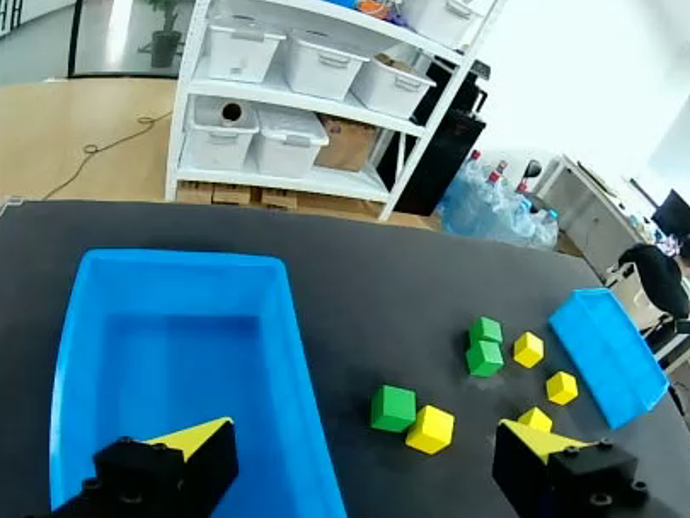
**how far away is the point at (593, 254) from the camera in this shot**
Approximately 2553 millimeters

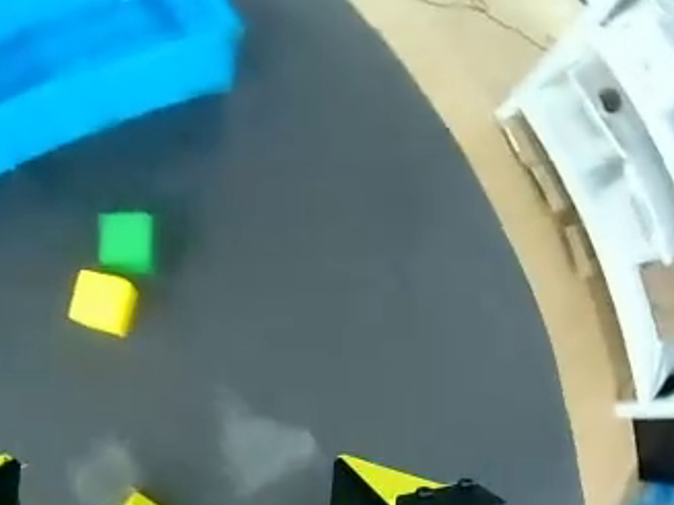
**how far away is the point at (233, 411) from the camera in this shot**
Approximately 244 millimeters

